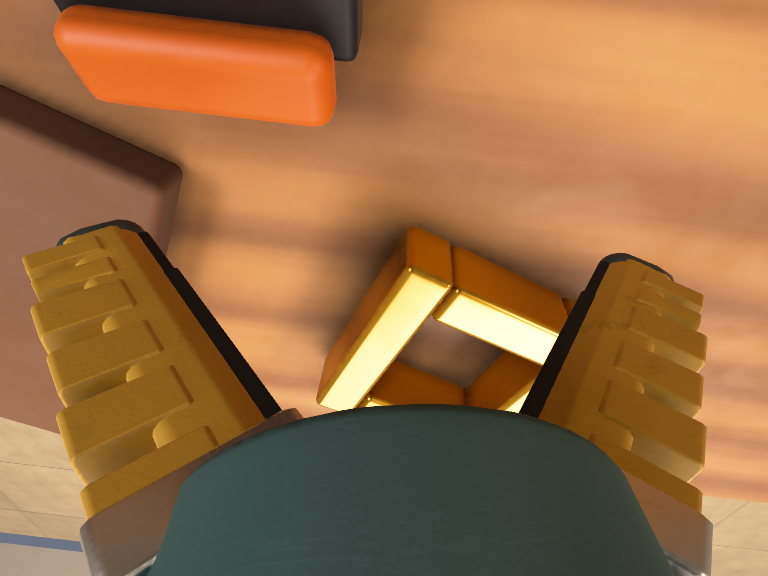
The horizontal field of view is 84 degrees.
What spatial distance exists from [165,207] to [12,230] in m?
0.059

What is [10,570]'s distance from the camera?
9.082ft

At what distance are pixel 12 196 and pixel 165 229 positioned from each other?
4.9cm

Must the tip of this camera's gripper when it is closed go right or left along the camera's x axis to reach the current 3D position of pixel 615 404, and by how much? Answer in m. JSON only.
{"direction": "right", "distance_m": 0.039}

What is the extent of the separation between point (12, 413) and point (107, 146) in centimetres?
19.2

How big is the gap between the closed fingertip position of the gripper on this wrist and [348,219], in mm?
62

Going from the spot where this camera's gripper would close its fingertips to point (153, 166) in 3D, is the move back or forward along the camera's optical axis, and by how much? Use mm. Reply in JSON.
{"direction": "forward", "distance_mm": 35}

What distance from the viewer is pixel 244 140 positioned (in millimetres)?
155

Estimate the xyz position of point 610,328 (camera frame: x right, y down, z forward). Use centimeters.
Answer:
(4.6, 0.8, 8.8)

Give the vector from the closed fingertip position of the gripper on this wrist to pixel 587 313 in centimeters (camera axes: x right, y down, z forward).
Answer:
(4.6, 0.7, -2.4)

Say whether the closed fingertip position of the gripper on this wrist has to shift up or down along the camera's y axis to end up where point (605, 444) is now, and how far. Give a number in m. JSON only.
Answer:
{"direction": "down", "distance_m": 0.025}

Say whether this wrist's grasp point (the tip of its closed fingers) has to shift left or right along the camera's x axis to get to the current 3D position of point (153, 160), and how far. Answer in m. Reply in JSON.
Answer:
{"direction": "left", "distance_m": 0.082}

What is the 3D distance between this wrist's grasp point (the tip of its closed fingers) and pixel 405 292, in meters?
0.038

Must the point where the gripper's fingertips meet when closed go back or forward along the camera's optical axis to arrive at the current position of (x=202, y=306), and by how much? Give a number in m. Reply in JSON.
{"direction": "back", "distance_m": 0.035}

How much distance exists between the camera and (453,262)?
166 mm

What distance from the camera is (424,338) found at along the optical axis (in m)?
0.213

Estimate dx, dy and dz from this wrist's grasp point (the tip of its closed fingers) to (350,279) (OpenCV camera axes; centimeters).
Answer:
(-1.4, -0.3, 7.4)

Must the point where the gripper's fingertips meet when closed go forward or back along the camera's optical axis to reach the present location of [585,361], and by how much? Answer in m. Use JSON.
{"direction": "back", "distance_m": 0.039}

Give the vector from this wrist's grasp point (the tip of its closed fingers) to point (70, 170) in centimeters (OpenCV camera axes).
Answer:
(-10.3, -3.8, 2.5)

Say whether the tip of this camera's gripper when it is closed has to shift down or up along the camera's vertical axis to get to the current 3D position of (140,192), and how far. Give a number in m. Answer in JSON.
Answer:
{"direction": "up", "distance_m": 0.031}
